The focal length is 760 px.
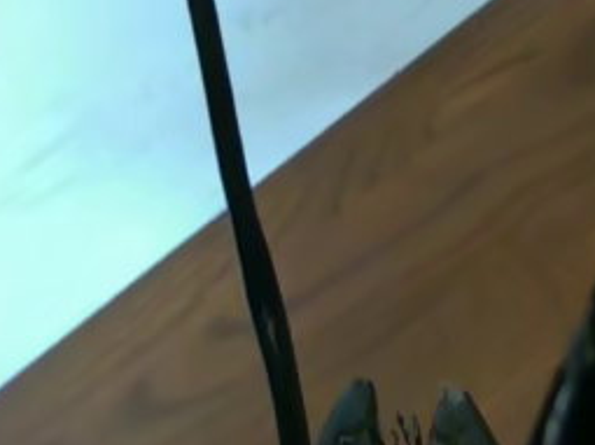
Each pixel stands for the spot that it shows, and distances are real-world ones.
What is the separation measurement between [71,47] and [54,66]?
0.50 inches

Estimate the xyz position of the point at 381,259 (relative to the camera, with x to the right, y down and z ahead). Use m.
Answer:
(0.060, 0.026, 0.524)

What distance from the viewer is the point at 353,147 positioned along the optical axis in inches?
22.27

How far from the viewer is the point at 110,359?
0.56 meters

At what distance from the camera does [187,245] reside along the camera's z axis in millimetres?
578

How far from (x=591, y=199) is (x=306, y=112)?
206 mm

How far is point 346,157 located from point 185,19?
0.608ft

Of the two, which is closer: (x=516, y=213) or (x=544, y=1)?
(x=516, y=213)

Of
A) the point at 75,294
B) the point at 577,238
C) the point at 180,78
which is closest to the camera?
the point at 180,78

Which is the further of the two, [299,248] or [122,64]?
[299,248]

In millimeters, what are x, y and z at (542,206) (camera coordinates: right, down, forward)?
(167, -11, 498)

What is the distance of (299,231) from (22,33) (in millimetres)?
244

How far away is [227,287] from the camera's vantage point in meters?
0.56

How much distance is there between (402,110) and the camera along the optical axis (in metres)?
0.56

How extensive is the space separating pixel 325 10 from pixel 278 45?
1.46 inches

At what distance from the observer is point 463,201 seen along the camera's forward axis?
51.9cm

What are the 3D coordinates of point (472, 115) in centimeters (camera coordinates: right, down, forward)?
(12.9, -7.9, 54.2)

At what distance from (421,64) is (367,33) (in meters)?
0.07

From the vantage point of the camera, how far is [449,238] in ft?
1.68

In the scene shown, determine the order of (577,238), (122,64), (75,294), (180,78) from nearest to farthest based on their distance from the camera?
(122,64), (180,78), (577,238), (75,294)

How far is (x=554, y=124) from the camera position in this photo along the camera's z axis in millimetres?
517

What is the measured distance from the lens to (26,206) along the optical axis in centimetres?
45.3
